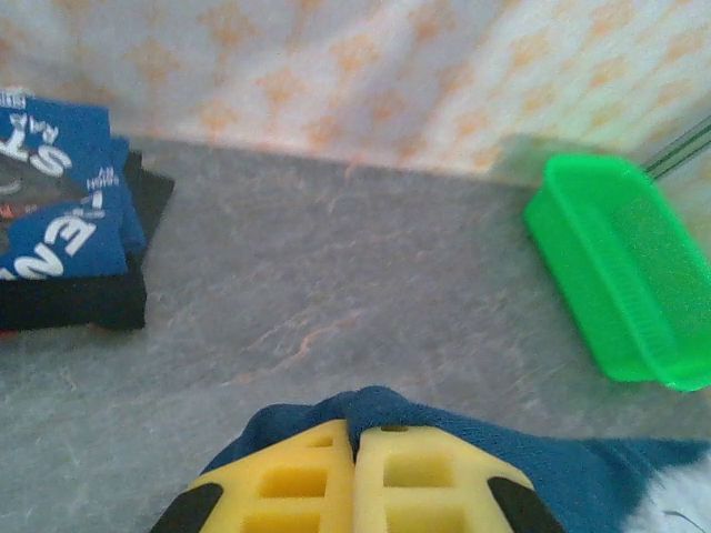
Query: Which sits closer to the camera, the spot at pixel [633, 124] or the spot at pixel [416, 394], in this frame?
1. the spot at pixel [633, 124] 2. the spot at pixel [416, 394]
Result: 2
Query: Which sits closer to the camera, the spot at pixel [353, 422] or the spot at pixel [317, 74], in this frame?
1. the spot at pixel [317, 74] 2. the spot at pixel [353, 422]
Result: 2
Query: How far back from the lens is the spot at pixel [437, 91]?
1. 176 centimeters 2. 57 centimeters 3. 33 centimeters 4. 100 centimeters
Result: 2
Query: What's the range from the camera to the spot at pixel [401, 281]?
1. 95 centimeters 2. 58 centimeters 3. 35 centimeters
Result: 2
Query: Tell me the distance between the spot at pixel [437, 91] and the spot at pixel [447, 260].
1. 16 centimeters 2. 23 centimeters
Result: 2
